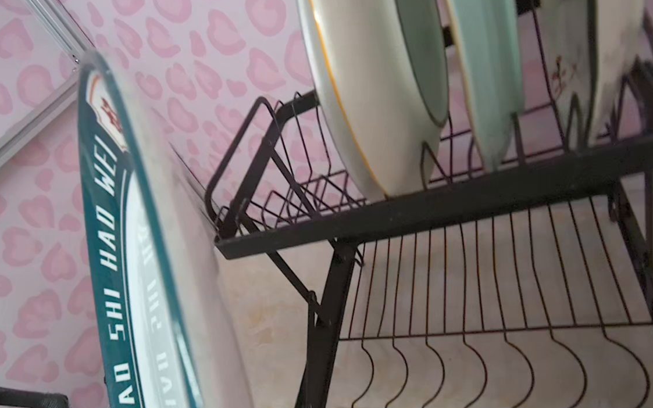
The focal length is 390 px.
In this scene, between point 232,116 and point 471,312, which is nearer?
point 471,312

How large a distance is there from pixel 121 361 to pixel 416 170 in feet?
0.637

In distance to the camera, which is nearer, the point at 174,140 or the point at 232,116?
the point at 232,116

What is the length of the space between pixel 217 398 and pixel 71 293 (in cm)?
74.2

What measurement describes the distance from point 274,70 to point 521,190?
43.6 cm

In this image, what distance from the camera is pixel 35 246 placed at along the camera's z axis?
59.6 centimetres

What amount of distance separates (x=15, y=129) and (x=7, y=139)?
2.1cm

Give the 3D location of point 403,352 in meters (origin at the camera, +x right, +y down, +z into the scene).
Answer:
(0.079, 0.150, 0.425)

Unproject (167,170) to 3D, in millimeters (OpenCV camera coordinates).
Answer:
(-32, -6, 74)

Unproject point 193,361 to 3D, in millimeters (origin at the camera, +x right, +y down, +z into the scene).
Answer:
(-23, 25, 61)

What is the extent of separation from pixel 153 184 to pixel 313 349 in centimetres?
37.8

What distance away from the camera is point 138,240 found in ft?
0.512

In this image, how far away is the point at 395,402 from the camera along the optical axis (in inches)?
15.29

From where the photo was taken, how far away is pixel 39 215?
605 millimetres

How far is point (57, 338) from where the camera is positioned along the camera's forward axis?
0.608 m

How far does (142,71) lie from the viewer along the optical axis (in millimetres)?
675

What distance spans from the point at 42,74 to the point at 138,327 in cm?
66.9

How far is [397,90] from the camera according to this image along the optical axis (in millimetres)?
216

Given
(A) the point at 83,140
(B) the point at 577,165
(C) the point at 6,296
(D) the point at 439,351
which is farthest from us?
(C) the point at 6,296

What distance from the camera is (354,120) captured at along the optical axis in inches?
7.79

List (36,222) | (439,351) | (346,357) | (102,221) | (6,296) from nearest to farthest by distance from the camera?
(102,221), (439,351), (346,357), (6,296), (36,222)

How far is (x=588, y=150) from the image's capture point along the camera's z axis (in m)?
0.201
